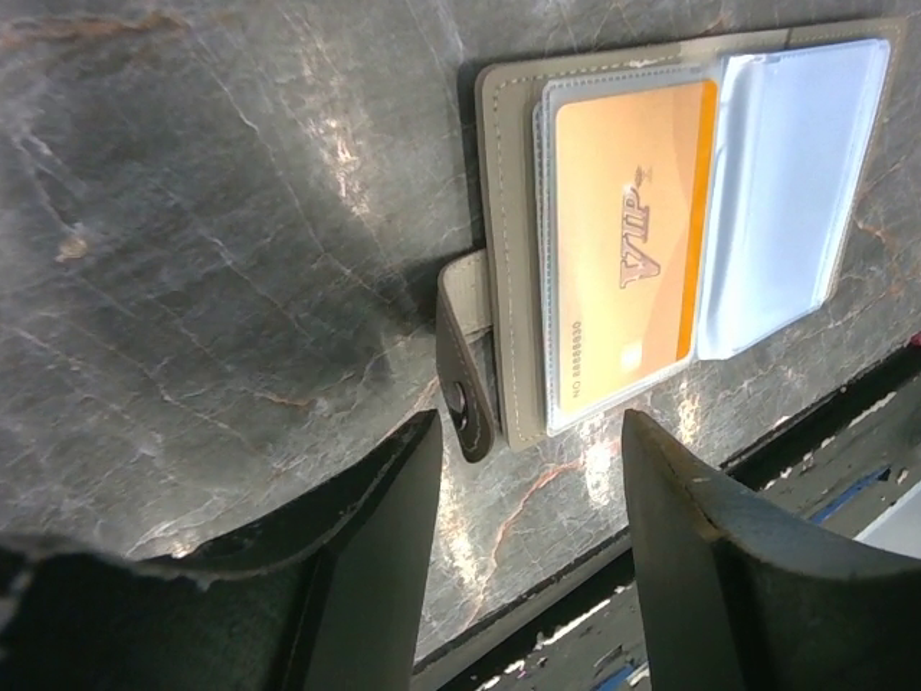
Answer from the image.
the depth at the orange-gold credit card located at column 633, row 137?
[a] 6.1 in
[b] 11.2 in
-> [a]
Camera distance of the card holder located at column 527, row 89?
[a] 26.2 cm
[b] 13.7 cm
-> [b]
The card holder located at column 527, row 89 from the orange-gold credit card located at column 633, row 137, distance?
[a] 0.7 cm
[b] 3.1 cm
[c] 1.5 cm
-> [b]
